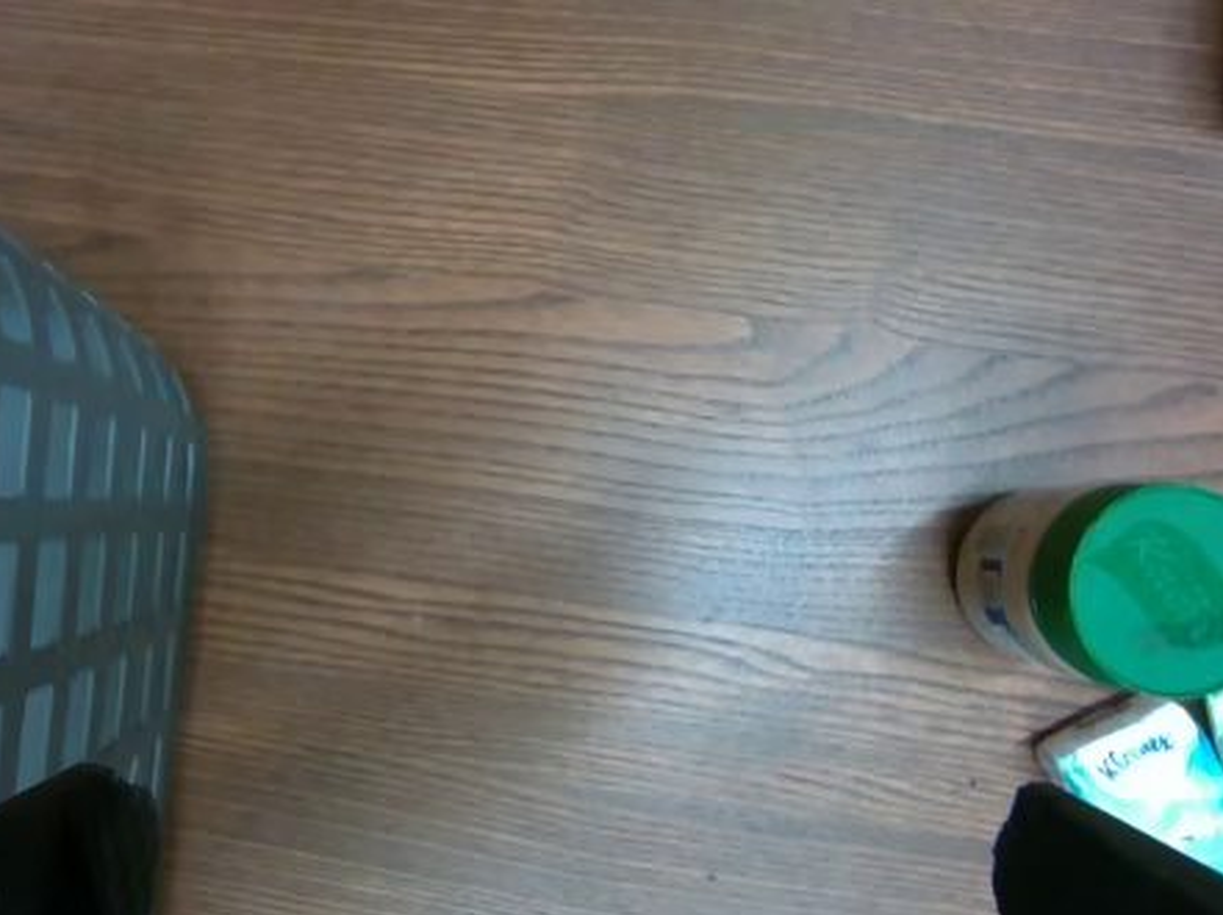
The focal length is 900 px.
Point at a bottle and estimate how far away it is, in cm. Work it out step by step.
Pixel: (1121, 578)
Endpoints: (1100, 681), (1139, 485)
Span in the image = √((1139 − 1100)² + (681 − 485)²) = 200 px
Real span ≈ 6.1 cm
Distance from the camera = focal length × real span / span in the image = 900 × 6.1 / 200 = 27.4 cm
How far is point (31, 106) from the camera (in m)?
0.368
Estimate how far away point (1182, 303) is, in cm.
35.8
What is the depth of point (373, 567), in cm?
36.0
